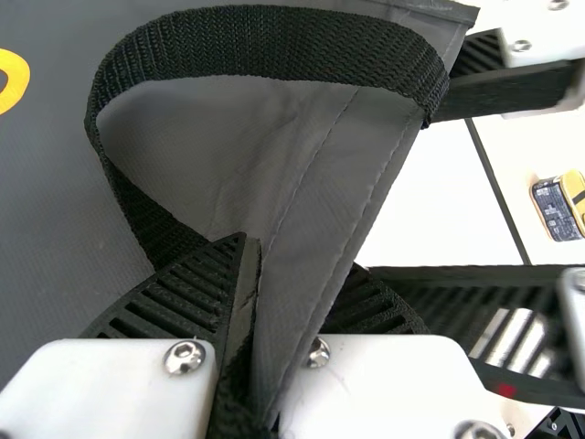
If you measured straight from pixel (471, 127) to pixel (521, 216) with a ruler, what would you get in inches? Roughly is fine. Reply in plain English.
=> Best guess: 6 in.
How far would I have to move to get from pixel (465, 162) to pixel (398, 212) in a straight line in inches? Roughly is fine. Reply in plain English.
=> I'd say 6 in.
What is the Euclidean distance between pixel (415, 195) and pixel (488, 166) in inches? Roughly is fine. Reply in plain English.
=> I'd say 6 in.
